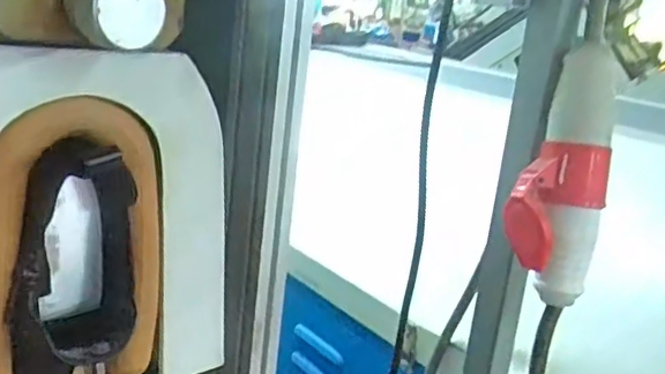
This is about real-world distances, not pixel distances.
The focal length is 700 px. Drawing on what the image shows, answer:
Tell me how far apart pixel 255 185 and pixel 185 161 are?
0.16m

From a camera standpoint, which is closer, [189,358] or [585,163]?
[189,358]

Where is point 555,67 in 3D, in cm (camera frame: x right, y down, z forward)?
(17.6, -9.4, 54.9)

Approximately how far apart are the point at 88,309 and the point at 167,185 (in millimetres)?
80

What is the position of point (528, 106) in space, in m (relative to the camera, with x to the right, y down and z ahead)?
(0.159, -0.065, 0.567)

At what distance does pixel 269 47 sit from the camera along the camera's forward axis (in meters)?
0.53

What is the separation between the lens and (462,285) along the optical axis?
0.80 m

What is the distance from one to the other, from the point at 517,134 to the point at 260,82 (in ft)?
0.71

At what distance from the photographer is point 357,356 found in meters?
0.98

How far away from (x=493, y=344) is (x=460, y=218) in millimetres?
167

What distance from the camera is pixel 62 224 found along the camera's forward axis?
362 mm

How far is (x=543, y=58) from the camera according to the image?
1.818ft

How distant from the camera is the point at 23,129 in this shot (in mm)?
333

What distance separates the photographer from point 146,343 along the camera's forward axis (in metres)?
0.41

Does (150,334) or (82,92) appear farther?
(150,334)

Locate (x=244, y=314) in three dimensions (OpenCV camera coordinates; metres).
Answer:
(-0.073, 0.106, 0.579)

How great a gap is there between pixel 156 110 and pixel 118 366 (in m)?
0.15

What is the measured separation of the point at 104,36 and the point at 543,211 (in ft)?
1.11

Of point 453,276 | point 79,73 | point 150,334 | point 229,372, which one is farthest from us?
point 453,276

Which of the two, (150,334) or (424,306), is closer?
(150,334)

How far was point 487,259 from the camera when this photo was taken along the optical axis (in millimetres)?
621

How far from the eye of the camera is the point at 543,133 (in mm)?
553

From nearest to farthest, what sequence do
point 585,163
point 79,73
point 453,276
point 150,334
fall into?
1. point 79,73
2. point 150,334
3. point 585,163
4. point 453,276
